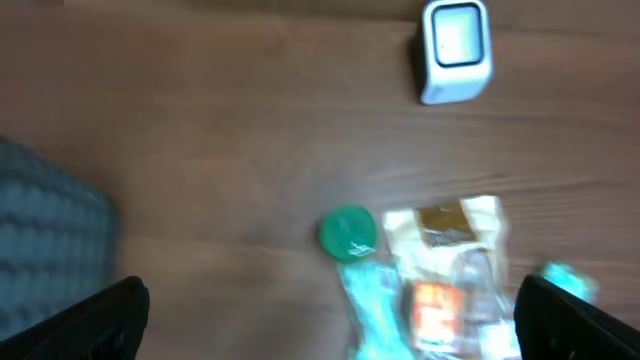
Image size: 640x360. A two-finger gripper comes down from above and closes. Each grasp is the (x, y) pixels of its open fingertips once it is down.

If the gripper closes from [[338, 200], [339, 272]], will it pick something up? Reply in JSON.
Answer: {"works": true}

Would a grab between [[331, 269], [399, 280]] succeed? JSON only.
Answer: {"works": false, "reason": "slips"}

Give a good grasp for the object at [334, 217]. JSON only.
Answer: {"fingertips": [[325, 207], [367, 263]]}

